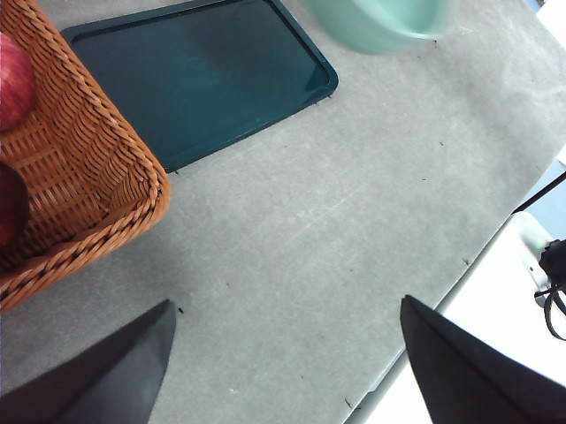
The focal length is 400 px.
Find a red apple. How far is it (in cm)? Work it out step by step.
Pixel: (16, 71)
Edges: (18, 45), (18, 123)
Size in the image = 123 - 45 = 78 px
True size ≈ 5.2 cm
Distance from the camera = focal length × true size / size in the image = 400 × 5.2 / 78 = 26.7 cm
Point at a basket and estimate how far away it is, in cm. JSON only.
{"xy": [99, 187], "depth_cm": 31.1}
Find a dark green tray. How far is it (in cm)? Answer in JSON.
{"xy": [201, 74], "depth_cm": 40.9}
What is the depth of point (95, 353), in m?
0.089
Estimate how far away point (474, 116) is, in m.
0.582
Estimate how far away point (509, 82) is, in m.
0.660
